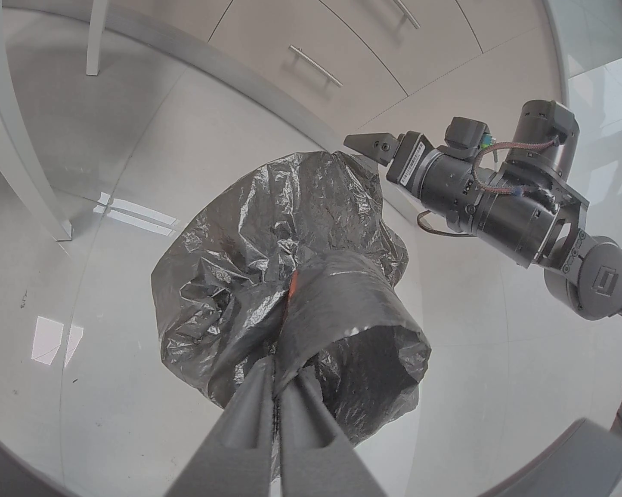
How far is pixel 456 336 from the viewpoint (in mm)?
897

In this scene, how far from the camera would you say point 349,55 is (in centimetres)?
40.7

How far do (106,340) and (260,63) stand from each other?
63.8 centimetres

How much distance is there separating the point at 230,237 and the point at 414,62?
1.924 feet

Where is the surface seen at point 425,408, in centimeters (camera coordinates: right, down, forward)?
(56.1, 73.1, 85.5)

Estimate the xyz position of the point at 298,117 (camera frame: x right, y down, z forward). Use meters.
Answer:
(-0.029, -0.411, 0.636)

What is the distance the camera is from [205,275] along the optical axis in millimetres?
114

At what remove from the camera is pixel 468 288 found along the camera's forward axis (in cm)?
93.5

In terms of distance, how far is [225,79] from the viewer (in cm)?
49.6

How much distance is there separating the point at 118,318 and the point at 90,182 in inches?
9.14

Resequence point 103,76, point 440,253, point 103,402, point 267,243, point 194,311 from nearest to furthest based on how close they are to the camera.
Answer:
1. point 194,311
2. point 267,243
3. point 103,402
4. point 103,76
5. point 440,253

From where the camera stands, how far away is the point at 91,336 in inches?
8.10

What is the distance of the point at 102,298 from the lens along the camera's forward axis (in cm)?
23.2

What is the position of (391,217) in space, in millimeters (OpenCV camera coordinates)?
(387, -145, 1050)

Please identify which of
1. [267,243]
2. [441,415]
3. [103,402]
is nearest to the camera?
[267,243]

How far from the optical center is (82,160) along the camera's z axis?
23.6 centimetres

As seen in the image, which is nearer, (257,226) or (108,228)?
(257,226)

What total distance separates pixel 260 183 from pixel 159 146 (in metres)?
0.361

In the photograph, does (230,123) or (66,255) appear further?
(230,123)

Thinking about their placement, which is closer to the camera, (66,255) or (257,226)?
(257,226)

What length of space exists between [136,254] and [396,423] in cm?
100.4

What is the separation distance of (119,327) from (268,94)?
26.18 inches

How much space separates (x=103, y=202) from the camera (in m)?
0.258
